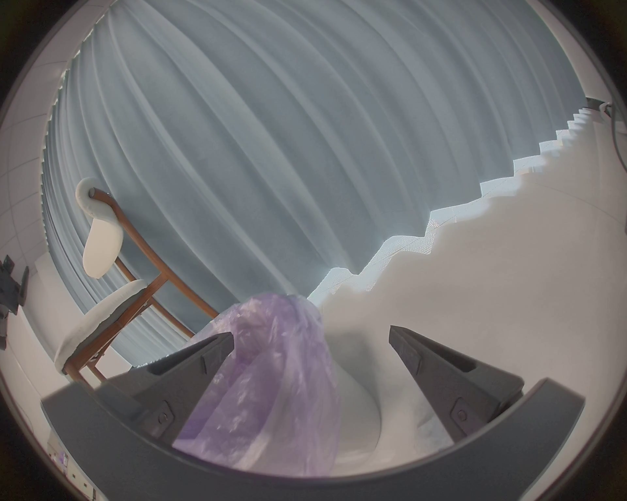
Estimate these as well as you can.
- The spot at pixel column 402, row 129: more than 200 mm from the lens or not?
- yes
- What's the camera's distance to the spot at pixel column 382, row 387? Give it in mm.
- 232 mm
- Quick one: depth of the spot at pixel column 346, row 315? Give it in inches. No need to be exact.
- 17 in
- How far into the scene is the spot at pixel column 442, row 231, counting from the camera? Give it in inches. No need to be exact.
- 16 in
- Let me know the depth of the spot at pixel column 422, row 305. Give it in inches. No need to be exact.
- 12 in
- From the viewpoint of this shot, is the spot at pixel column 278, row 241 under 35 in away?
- yes
